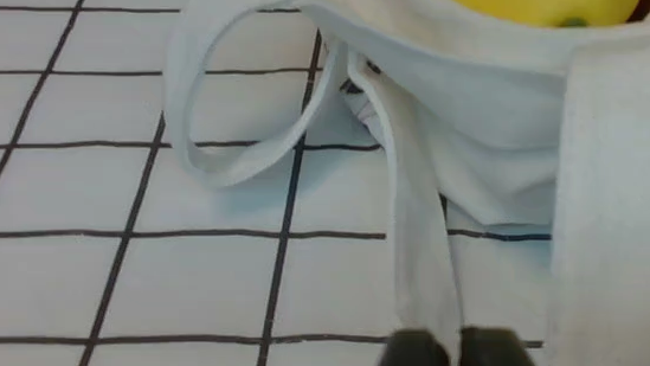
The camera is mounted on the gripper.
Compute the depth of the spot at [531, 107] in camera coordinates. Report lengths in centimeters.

The spot at [531, 107] sits about 24.9 cm away.

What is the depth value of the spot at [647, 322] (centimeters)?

About 18.2 cm from the camera.

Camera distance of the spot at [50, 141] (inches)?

I'd say 14.4 in.

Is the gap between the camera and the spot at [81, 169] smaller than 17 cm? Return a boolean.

False

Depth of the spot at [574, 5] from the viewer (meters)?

Roughly 0.253 m.

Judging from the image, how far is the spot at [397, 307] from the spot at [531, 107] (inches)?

2.7 in

